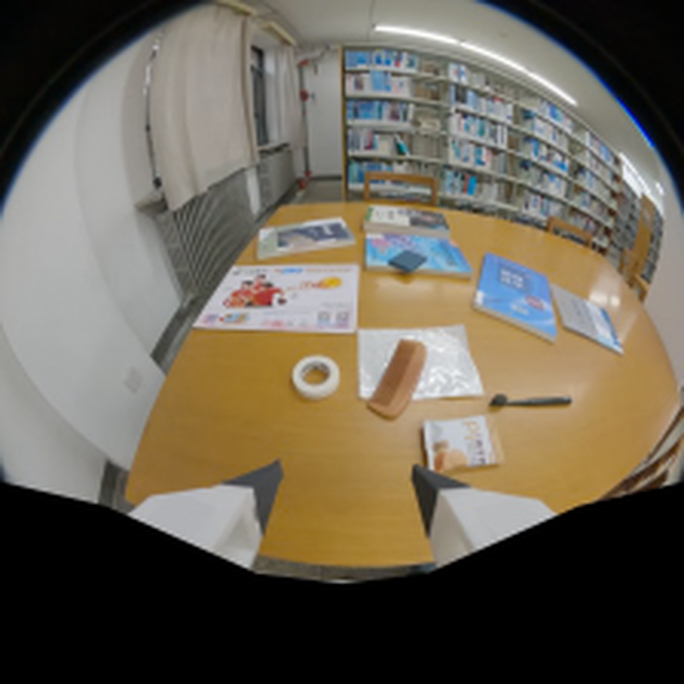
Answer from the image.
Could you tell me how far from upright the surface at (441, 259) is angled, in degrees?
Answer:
About 88°
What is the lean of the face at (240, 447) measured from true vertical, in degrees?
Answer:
About 90°
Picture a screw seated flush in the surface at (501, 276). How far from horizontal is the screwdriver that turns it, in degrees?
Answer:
About 88°
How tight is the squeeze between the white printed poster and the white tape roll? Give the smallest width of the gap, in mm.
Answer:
About 77 mm
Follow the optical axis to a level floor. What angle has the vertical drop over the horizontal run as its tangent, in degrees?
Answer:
About 46°
